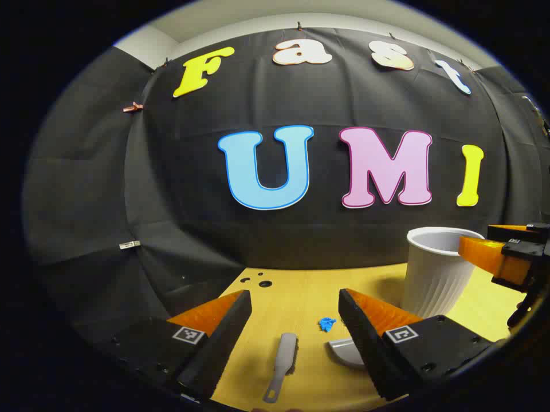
distance from the ribbed white garbage bin at column 435, row 269 to the yellow desktop at column 294, row 292 is roughly 44 cm
The point at column 208, row 316 lies at roughly 9 cm from the camera.
The camera sees the point at column 202, row 220 at a depth of 63 cm.
